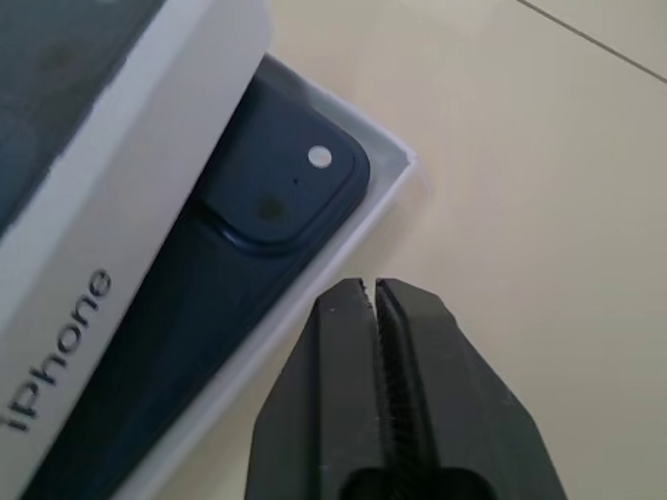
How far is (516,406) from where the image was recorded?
0.066 metres

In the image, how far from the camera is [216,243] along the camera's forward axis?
13.8 centimetres

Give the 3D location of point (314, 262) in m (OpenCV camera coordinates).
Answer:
(-0.005, 0.003, 0.146)

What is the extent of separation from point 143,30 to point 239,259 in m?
0.055

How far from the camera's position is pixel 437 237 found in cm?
17.5

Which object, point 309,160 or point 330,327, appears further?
point 309,160

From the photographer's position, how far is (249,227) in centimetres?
13.9

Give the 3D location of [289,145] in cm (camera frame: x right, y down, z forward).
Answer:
(-1.2, -2.8, 15.2)

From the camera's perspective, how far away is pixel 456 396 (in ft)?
0.214

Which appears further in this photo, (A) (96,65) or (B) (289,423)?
(A) (96,65)

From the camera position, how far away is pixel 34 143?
0.326ft

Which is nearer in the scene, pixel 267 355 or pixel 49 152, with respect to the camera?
pixel 49 152

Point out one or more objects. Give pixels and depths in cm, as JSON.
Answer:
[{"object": "box", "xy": [386, 190], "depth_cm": 16.0}, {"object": "phone", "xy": [229, 247], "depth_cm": 13.8}]

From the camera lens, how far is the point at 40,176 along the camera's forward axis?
3.82 inches

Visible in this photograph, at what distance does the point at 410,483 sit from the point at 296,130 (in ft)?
0.365

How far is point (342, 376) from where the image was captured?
6.7 centimetres

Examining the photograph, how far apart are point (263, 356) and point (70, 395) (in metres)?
0.044

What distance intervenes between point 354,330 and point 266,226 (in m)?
0.069
